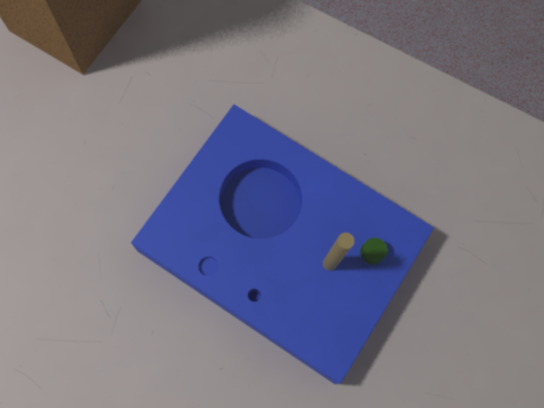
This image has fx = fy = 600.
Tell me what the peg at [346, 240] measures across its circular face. approximately 0.8 centimeters
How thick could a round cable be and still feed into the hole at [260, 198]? approximately 5.1 centimeters
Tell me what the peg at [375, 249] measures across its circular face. approximately 1.4 centimeters
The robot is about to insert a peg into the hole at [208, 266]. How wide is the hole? approximately 1.2 centimeters
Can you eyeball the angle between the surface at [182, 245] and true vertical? approximately 90°
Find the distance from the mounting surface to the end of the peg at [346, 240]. approximately 5.8 centimeters
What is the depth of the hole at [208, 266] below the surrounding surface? approximately 0.3 centimeters
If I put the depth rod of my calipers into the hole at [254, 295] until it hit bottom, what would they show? approximately 1.0 centimeters
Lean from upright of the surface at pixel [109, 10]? approximately 0°
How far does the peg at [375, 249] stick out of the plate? approximately 0.9 centimeters
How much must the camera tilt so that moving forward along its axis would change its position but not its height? approximately 73°
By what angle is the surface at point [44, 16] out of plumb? approximately 0°
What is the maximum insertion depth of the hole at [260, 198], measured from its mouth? approximately 1.5 centimeters
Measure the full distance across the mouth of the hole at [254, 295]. approximately 0.8 centimeters
